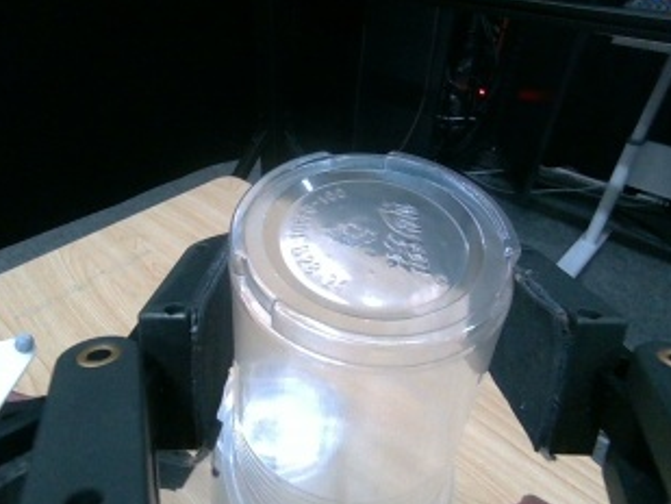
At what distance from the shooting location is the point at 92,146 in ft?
3.72

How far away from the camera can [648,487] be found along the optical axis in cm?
6.4

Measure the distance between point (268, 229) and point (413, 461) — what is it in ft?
0.17

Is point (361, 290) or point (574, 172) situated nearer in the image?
point (361, 290)

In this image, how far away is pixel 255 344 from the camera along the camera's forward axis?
8.0 cm

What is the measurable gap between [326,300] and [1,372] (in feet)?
0.48

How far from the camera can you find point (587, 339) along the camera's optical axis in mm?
72

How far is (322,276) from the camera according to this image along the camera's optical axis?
0.257 ft

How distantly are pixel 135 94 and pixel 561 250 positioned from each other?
140.4 cm

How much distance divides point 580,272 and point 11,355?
1.63 m

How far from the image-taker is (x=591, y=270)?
1541 mm

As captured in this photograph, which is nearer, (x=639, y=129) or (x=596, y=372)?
(x=596, y=372)

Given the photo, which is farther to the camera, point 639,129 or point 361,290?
point 639,129

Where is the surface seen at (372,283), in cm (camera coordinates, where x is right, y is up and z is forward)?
(0.6, -0.5, 7.9)

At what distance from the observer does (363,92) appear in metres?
1.56

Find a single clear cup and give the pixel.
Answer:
[361, 337]

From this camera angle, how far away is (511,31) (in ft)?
5.76

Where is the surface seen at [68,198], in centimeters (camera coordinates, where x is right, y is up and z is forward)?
(-67.0, 13.3, 114.4)
